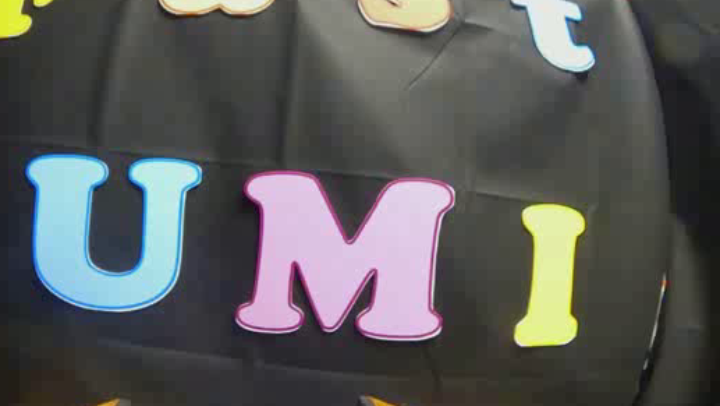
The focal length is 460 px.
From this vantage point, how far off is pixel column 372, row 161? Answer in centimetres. About 83.7 centimetres.
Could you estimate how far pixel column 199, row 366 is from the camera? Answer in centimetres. About 71.7 centimetres.
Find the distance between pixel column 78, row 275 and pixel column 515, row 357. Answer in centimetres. About 87.7 centimetres.
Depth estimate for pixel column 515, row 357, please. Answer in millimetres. About 834 millimetres.
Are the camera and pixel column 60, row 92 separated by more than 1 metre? No.
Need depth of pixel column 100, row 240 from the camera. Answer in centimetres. About 69.9 centimetres.
